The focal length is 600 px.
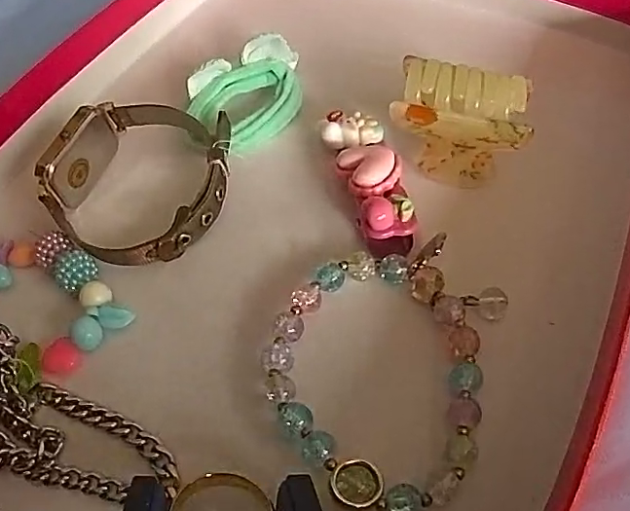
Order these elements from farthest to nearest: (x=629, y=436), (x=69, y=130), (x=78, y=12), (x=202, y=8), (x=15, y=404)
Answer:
(x=78, y=12) > (x=202, y=8) > (x=69, y=130) > (x=15, y=404) > (x=629, y=436)

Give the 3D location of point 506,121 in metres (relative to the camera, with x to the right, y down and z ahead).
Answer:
(0.055, -0.039, 0.162)

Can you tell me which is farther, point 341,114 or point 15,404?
point 341,114

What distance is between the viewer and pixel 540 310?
0.148m

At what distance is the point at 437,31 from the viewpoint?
0.235m

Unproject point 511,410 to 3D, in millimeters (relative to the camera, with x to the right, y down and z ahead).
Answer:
(47, 34, 131)

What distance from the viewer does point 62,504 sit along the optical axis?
0.417 feet

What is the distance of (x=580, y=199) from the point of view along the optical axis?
6.71 inches

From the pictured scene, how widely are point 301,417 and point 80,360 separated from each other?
0.065 metres

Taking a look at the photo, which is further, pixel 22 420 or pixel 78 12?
pixel 78 12

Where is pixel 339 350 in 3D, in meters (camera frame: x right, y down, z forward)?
(0.006, 0.024, 0.148)

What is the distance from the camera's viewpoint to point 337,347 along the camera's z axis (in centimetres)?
14.8

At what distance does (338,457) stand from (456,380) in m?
0.034

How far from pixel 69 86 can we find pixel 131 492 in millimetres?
177

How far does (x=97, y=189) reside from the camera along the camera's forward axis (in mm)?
197

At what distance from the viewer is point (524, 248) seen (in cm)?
16.1

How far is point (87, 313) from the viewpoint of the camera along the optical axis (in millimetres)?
159

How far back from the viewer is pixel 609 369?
110mm

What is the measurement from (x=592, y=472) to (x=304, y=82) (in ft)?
0.544

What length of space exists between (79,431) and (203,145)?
0.102 meters

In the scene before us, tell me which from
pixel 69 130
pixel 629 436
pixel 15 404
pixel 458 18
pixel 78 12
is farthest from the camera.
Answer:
pixel 78 12

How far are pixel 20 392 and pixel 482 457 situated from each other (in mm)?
120
